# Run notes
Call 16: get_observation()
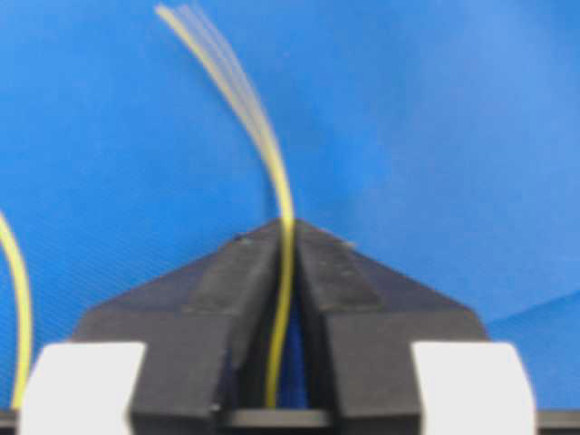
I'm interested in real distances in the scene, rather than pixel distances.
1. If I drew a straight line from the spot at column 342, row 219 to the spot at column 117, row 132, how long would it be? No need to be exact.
Roughly 56 mm.
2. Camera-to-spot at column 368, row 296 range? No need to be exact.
Maybe 85 mm.
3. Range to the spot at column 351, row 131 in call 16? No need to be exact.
It's about 143 mm away.
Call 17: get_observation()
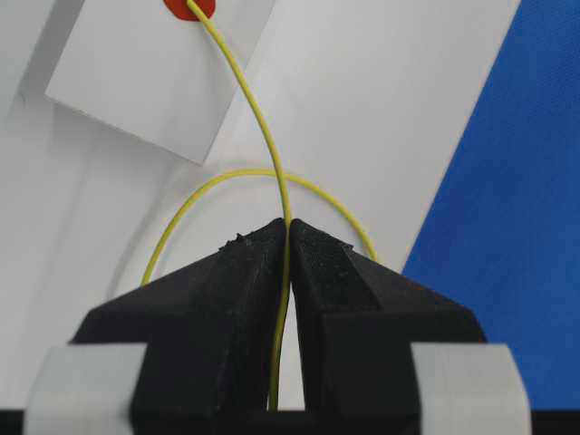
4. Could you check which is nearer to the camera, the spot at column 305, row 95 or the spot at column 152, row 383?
The spot at column 152, row 383 is closer.
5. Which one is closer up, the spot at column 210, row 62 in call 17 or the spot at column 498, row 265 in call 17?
The spot at column 210, row 62 in call 17, it seems.
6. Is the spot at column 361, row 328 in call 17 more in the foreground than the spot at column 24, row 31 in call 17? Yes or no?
Yes.
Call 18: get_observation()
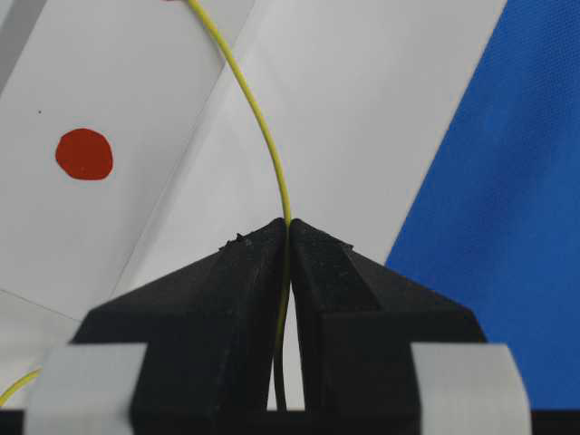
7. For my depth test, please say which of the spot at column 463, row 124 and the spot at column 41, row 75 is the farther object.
The spot at column 463, row 124, I'd say.
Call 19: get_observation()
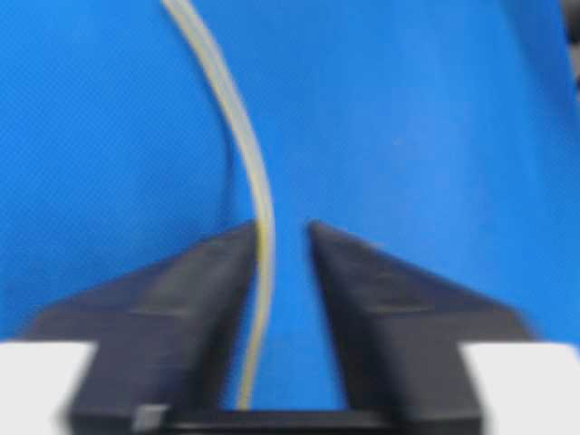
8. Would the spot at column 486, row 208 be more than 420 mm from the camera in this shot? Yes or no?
No.
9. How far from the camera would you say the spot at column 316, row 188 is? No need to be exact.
188 mm, roughly.
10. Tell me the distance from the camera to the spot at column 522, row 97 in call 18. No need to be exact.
232 mm, roughly.
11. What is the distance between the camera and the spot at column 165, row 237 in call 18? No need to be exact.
That's 200 mm.
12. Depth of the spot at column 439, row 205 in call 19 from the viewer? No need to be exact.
Estimated at 202 mm.
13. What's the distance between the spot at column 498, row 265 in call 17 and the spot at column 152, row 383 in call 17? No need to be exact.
204 mm or so.
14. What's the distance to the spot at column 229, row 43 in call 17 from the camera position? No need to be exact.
Roughly 189 mm from the viewpoint.
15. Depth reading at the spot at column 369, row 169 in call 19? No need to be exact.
It's roughly 195 mm from the lens.
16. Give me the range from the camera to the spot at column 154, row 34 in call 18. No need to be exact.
Roughly 174 mm.
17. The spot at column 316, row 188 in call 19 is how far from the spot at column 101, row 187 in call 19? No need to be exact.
They're about 67 mm apart.
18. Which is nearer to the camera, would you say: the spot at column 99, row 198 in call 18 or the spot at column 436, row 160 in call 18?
Closer: the spot at column 99, row 198 in call 18
